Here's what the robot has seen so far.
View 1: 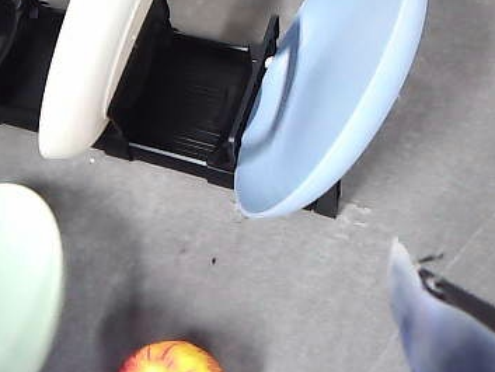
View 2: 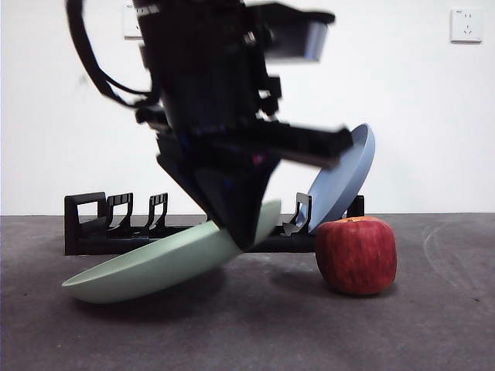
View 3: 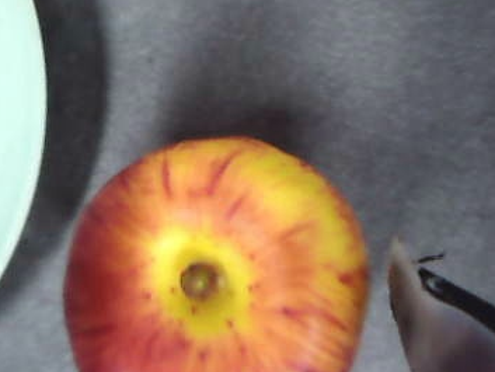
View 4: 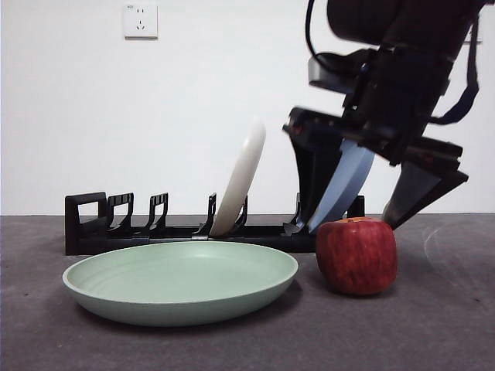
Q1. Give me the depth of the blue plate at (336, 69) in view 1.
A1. 41.4 cm.

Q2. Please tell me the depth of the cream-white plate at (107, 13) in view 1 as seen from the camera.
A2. 31.8 cm.

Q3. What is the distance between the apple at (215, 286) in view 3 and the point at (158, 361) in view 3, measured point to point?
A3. 1.9 cm.

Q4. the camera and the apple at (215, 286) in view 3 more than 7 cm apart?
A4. Yes.

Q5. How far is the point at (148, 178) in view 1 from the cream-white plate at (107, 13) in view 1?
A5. 19.3 cm.

